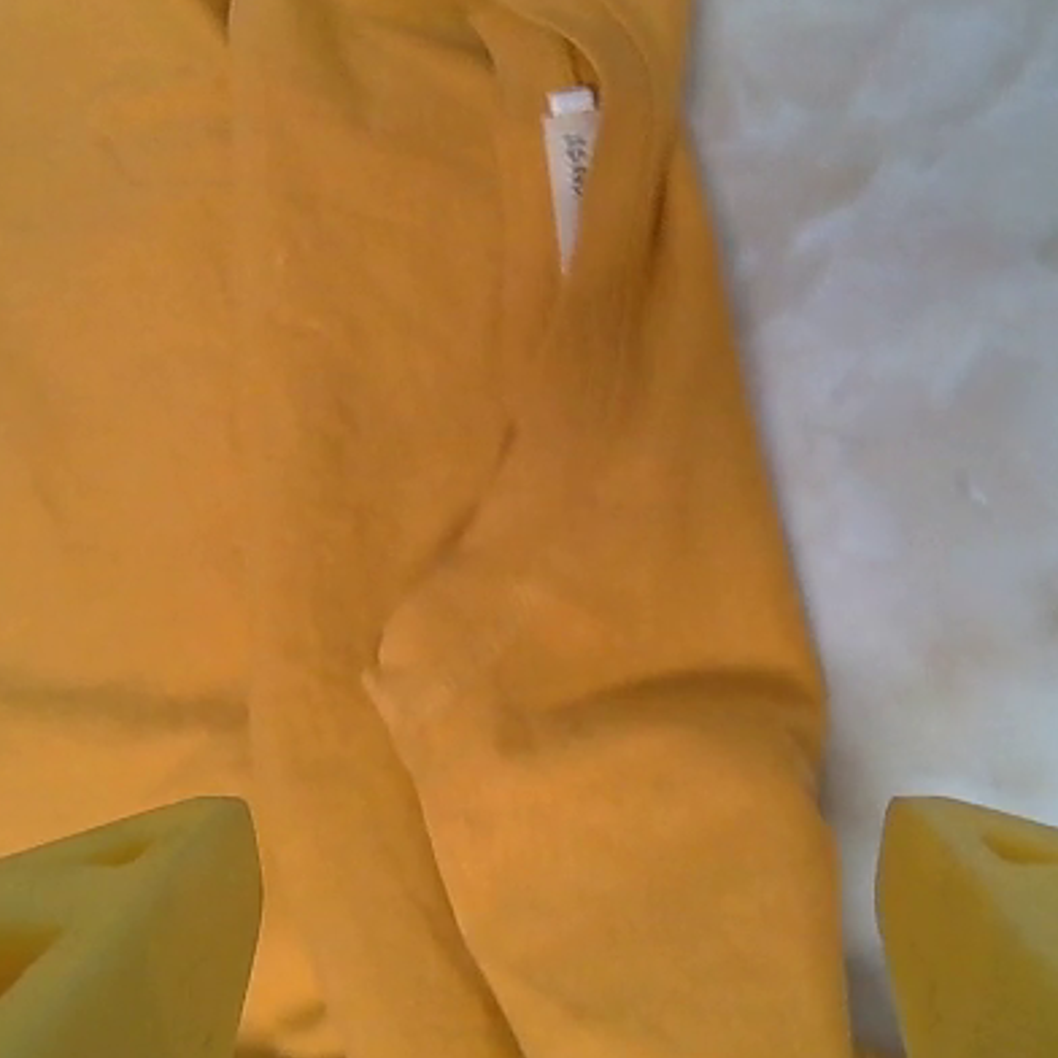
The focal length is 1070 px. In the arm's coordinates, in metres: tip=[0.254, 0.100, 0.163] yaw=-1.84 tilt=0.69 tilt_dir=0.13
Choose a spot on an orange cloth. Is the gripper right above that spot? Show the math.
Orange cloth: pixel (174, 430)
Going straight down, the gripper lands at: (765, 726)
Gap right in the picture ~ -0.155 m
Gap up in the picture ~ 0.073 m
Picture right, in the arm's axes = (cos(yaw), sin(yaw)) = (cos(-1.84), sin(-1.84)) = (-0.266, -0.964)
Picture up, in the arm's axes = (-sin(yaw), cos(yaw)) = (0.964, -0.266)
Move = gap right * picture right + gap up * picture up = -0.155 * (-0.266, -0.964) + 0.073 * (0.964, -0.266) = (0.112, 0.130) m
Target = tip + move = (0.254, 0.100) + (0.112, 0.130) = (0.366, 0.230) m
Length of the move = sqrt(0.112**2 + 0.130**2) = 0.172 m
Lined up (within 0.02 m)? 0.172 >= 0.02, so no
